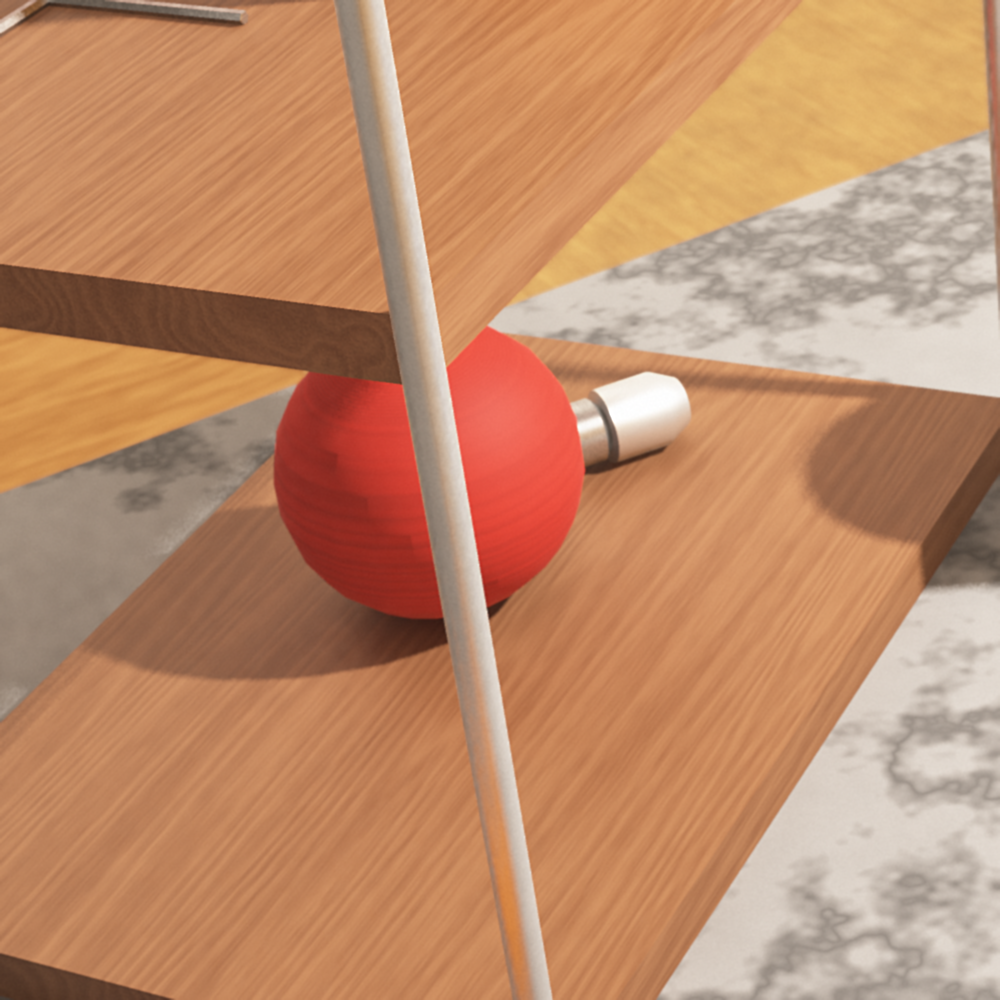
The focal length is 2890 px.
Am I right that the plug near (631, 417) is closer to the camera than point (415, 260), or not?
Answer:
nope
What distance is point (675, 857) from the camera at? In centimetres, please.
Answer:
Depth: 67.2 cm.
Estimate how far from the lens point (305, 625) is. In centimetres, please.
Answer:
Estimated at 77.6 cm.
